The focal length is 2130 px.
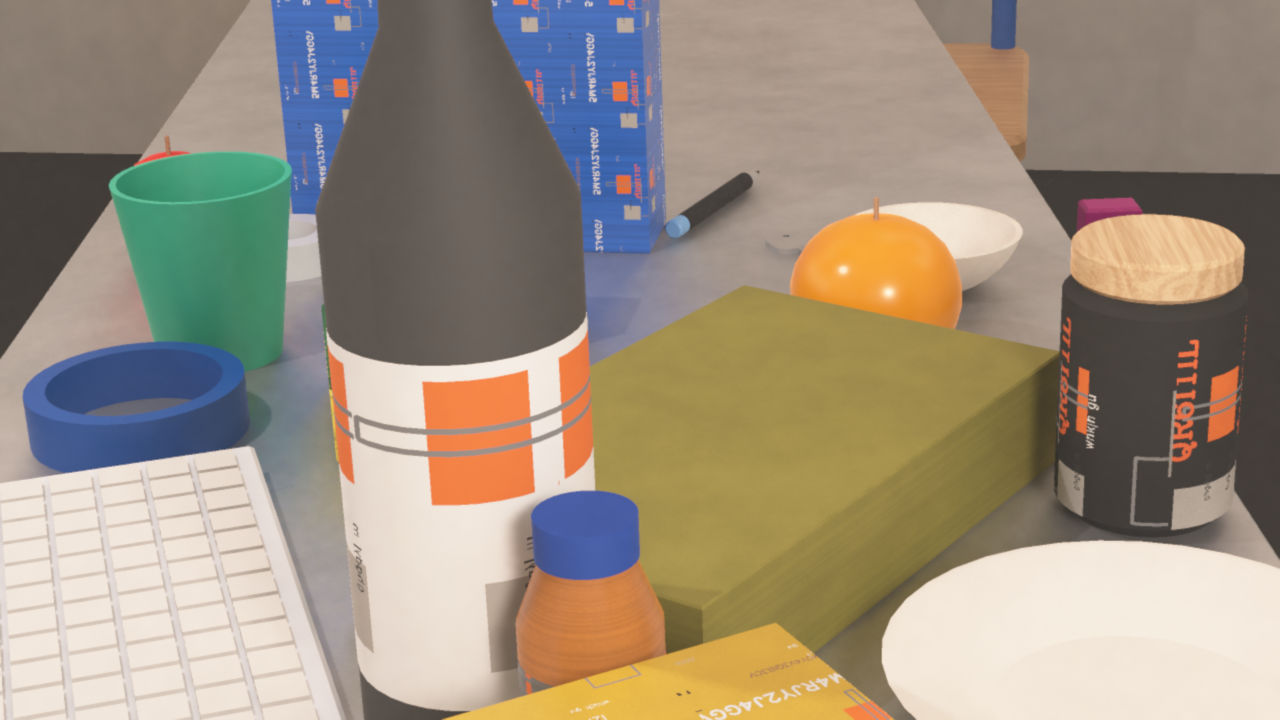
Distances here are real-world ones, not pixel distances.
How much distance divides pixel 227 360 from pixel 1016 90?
1.490 meters

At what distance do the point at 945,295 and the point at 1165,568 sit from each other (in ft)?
0.719

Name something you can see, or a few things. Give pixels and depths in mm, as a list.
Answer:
- jar (1150, 374): 774 mm
- pen (710, 204): 1179 mm

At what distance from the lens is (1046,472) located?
2.824 ft

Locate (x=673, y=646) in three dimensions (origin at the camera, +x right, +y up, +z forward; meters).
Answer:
(0.011, -0.091, 0.677)

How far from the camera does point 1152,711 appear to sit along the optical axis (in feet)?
2.238

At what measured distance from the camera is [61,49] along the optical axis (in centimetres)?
379.5

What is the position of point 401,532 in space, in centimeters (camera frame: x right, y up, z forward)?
(-6.9, -5.0, 61.0)

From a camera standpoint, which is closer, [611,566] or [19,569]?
[611,566]

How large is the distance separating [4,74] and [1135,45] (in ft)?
6.523

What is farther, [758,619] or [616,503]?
[758,619]

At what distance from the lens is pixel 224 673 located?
2.294 ft

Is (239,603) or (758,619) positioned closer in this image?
(758,619)

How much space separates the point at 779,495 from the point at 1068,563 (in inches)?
4.16

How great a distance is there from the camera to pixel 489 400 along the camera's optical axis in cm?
59.3

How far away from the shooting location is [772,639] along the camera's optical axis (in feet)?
1.941

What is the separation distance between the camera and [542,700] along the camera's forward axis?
0.565m

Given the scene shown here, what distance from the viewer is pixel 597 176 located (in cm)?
111.8
